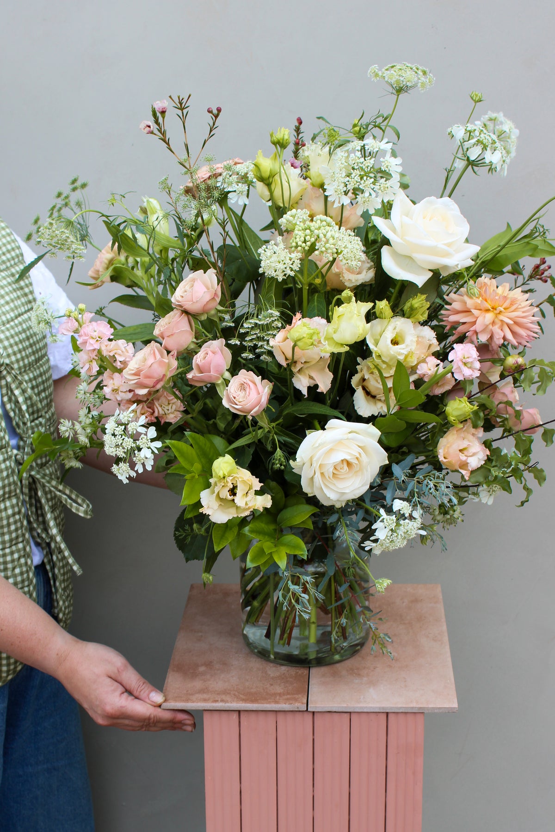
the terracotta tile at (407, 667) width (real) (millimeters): 152
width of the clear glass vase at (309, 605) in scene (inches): 6.3
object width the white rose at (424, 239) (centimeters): 8.8
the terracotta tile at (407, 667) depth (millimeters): 1242
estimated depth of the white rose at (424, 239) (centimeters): 102.2
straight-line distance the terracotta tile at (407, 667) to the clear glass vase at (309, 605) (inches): 6.3
